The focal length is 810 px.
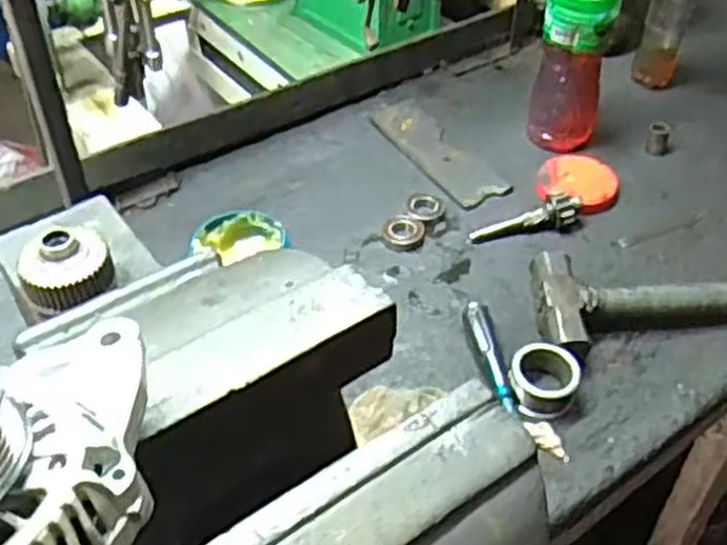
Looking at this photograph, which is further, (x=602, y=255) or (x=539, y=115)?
(x=539, y=115)

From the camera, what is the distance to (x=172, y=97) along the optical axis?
1.555 meters

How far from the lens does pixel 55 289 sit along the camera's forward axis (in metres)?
0.573

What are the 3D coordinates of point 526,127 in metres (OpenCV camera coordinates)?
(0.191, -0.170, 0.947)

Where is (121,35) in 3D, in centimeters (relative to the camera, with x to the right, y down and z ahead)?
(-20.6, -20.2, 69.8)

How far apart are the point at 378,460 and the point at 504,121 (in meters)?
0.671

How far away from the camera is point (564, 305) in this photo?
0.734 meters

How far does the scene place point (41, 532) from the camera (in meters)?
0.276

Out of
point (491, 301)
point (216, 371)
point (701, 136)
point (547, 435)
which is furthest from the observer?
point (701, 136)

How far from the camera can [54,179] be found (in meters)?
0.845

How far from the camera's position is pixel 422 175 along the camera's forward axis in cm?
91.3

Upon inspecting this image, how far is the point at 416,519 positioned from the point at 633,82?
2.606ft

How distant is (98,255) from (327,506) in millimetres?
302

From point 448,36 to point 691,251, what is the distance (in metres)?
0.420

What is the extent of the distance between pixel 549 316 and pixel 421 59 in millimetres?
438

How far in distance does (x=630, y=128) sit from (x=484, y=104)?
0.576ft

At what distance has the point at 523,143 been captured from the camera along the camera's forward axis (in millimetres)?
934

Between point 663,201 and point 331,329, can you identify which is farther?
point 663,201

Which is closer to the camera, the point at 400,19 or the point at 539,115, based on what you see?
the point at 539,115

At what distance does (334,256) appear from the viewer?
837 millimetres

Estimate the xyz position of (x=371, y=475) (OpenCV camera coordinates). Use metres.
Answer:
(0.004, 0.092, 0.367)

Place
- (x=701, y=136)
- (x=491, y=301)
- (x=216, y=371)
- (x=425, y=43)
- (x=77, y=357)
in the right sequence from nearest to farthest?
1. (x=77, y=357)
2. (x=216, y=371)
3. (x=491, y=301)
4. (x=701, y=136)
5. (x=425, y=43)

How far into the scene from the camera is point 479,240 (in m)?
0.837
